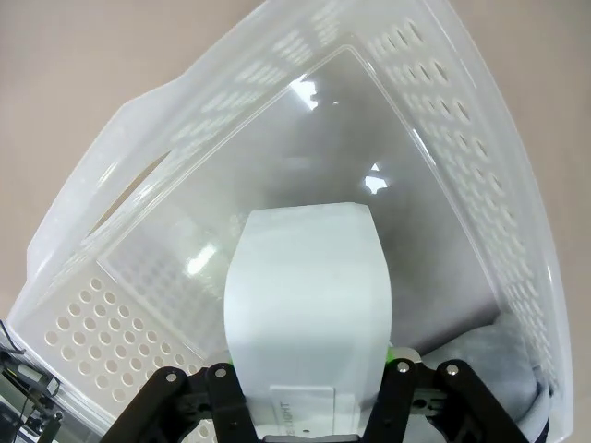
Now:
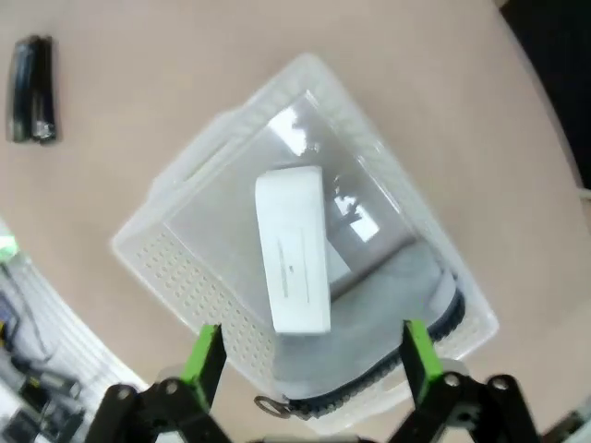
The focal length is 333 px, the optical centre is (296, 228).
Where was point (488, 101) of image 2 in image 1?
out of view
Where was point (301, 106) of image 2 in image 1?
[338, 67]
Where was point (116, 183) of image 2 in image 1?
[31, 193]
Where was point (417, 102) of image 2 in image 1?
[546, 90]
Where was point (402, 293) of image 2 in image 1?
hidden
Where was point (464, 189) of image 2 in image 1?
[577, 237]
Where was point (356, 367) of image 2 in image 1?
out of view
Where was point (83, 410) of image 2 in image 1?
[60, 414]
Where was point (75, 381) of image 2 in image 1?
[52, 376]
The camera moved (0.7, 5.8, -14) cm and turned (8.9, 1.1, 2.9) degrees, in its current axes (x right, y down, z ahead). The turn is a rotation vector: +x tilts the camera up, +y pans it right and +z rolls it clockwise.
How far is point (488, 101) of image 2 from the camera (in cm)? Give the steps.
Match in image 1: out of view, so can't triangulate
Estimated depth ≈ 26.6 cm
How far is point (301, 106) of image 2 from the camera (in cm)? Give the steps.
Match in image 1: (338, 67)
Lens distortion: too large to triangulate
Estimated depth ≈ 27.7 cm
